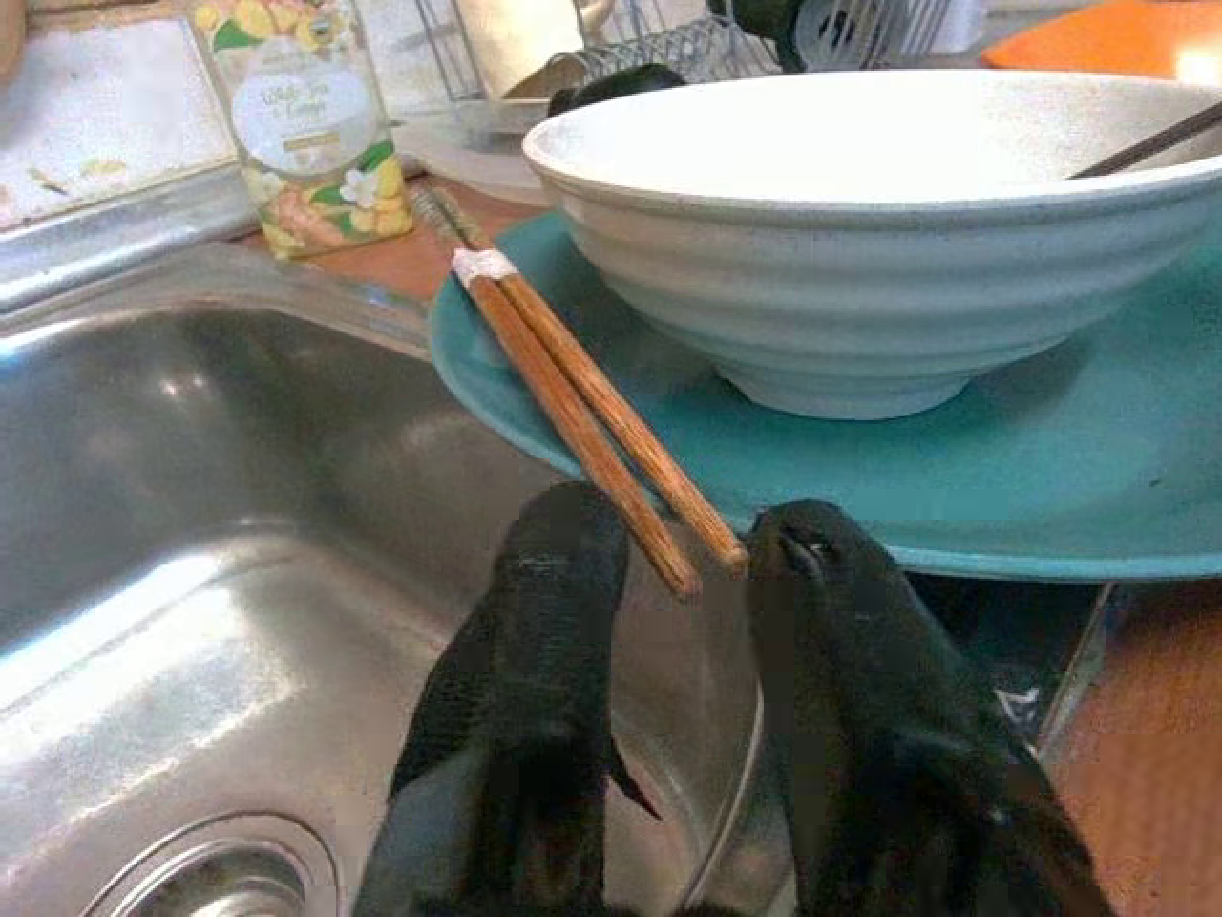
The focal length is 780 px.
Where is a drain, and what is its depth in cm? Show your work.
Position in the image: (260, 864)
Opposite edges: (128, 865), (333, 865)
Size in pixels = 333 - 128 = 205 px
Actual size ≈ 8.4 cm
Distance from the camera = focal length · actual size / size in pixels = 780 · 8.4 / 205 = 32.0 cm
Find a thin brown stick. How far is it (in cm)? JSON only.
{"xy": [613, 409], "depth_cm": 13.7}
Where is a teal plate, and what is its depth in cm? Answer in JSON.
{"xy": [1072, 467], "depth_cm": 16.6}
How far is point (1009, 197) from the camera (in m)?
0.115
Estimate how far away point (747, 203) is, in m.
0.126
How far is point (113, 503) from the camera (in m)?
0.377
